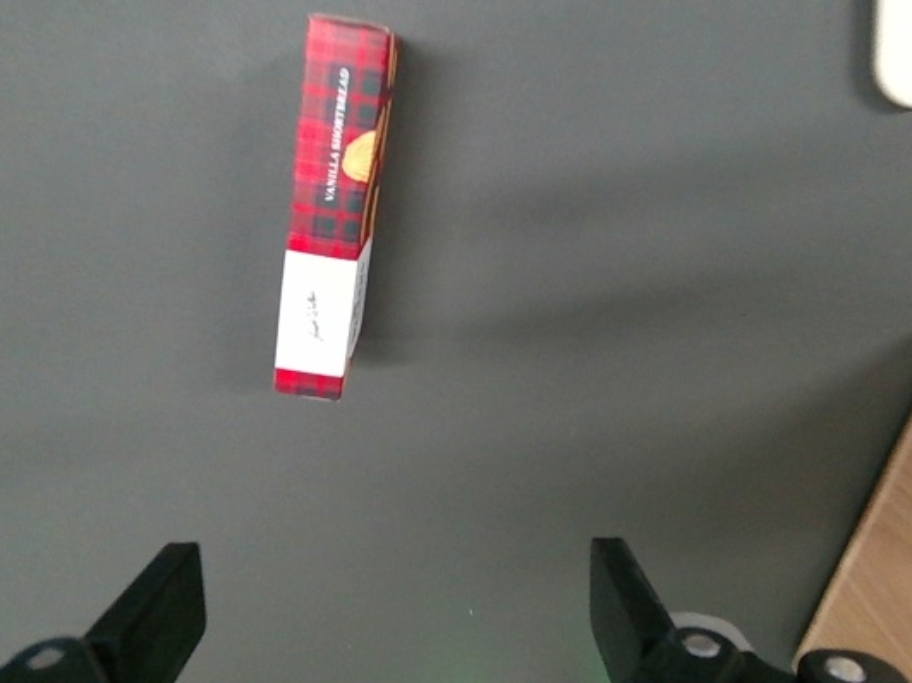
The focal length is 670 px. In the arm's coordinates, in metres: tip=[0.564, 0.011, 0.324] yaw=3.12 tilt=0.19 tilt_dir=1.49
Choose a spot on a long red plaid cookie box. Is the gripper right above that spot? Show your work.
Long red plaid cookie box: at (351, 55)
Spot straight below the gripper: (425, 244)
Offset right in the picture ≈ -0.032 m
Offset up in the picture ≈ 0.120 m
Picture right, in the arm's axes = (cos(yaw), sin(yaw)) = (cos(3.12), sin(3.12)) = (-1.000, 0.022)
Picture up, in the arm's axes = (-sin(yaw), cos(yaw)) = (-0.022, -1.000)
Move = offset right × picture right + offset up × picture up = -0.032 × (-1.000, 0.022) + 0.120 × (-0.022, -1.000) = (0.029, -0.121) m
Goal = tip + move = (0.564, 0.011) + (0.029, -0.121) = (0.593, -0.110) m
Length of the move = √(0.029² + (-0.121)²) = 0.124 m
Lined up (within 0.02 m)? 0.124 ≥ 0.02, so no
